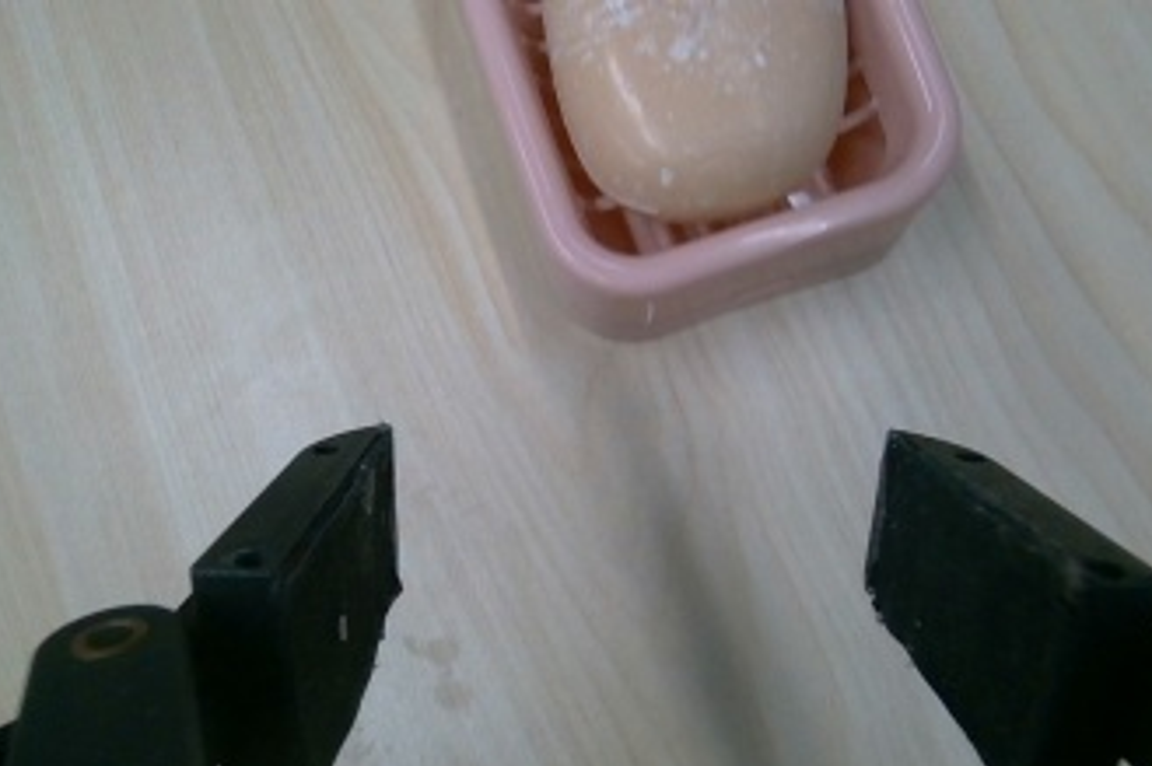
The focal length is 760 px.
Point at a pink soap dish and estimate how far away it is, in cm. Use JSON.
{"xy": [649, 274], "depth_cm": 14.1}
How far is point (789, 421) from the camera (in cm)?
17.1
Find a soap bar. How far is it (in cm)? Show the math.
Pixel: (698, 78)
Endpoints: (561, 110), (842, 110)
Size in pixels = 842 - 561 = 281 px
Actual size ≈ 5.2 cm
Depth = focal length * actual size / size in pixels = 760 * 5.2 / 281 = 14.1 cm
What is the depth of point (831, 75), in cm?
13.7
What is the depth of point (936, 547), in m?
0.08
